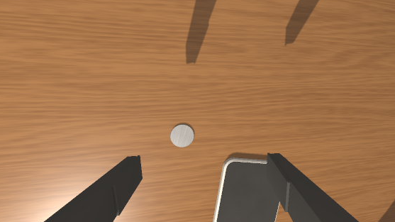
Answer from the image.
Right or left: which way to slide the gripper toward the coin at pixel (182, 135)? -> Left.
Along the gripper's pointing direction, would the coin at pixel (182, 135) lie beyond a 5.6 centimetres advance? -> Yes.
